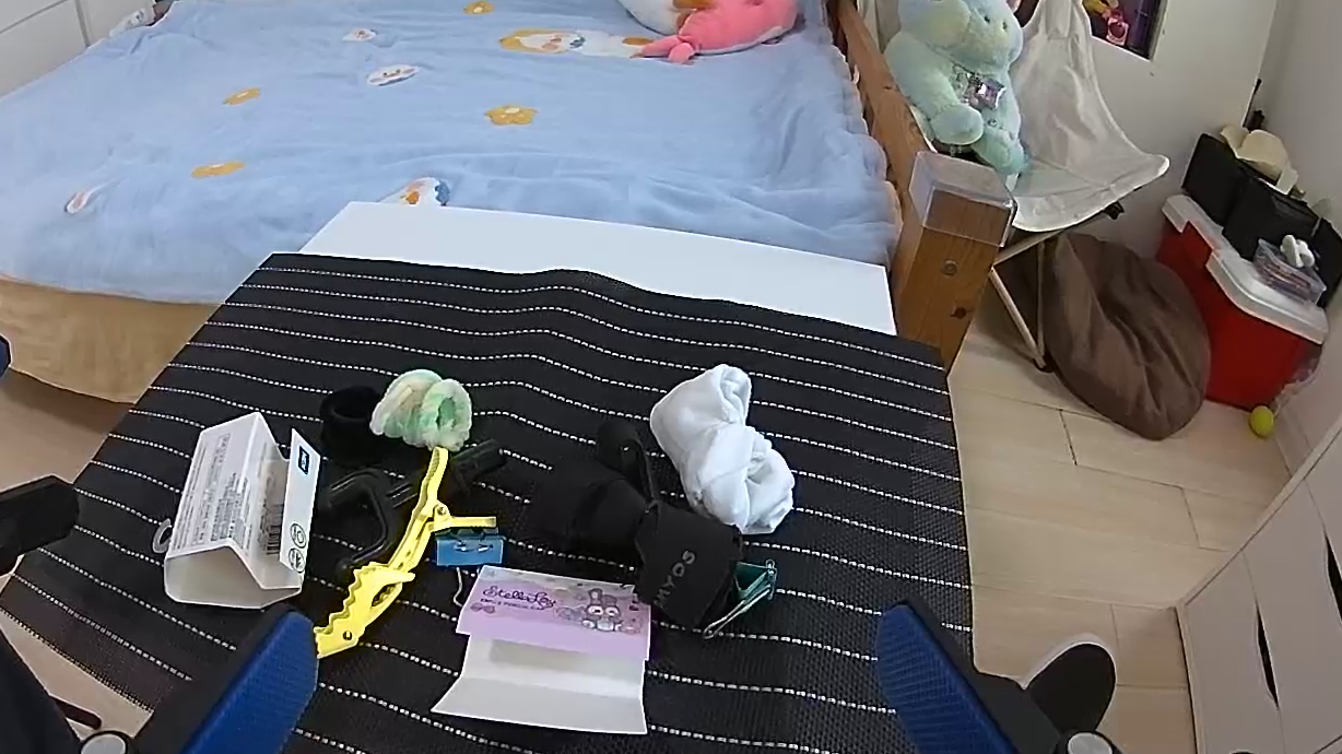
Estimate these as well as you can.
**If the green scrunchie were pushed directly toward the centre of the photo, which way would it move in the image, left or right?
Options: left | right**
right

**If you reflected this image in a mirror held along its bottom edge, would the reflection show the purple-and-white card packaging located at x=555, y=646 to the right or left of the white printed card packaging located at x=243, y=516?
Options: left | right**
right

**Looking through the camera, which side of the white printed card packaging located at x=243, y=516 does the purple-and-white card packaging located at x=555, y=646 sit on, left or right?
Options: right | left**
right

